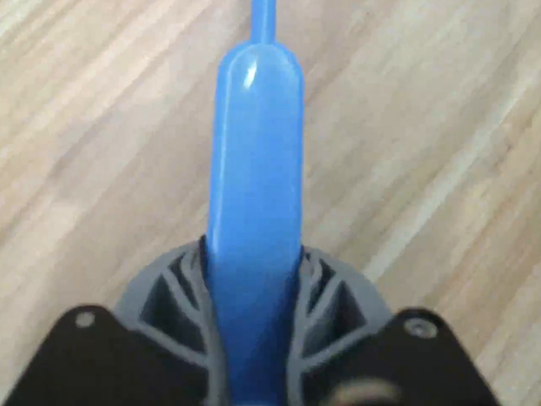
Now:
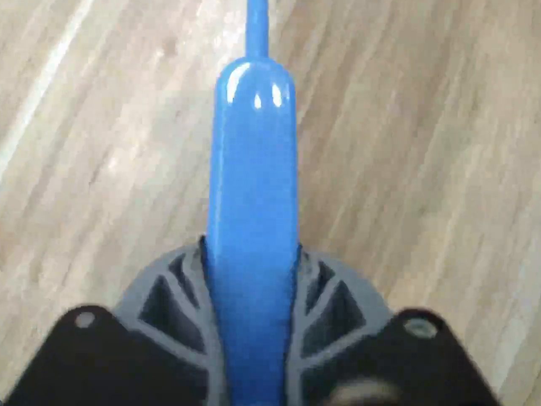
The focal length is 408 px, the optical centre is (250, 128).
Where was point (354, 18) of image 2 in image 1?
out of view
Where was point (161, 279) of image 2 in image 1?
on the gripper
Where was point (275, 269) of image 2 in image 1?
moved
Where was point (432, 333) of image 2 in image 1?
on the gripper
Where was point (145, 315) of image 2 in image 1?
on the gripper
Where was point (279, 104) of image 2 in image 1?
moved
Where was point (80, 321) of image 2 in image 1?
on the gripper
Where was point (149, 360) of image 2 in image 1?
on the gripper
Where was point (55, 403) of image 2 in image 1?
on the gripper
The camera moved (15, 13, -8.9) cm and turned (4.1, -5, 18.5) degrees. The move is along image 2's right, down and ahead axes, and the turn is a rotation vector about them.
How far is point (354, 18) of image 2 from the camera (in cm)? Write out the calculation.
Same point in image 1: out of view, so can't triangulate
Depth: about 21.6 cm
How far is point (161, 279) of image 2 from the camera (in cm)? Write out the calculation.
Same point in image 1: it moves with the camera, so can't triangulate
Depth: about 9.5 cm
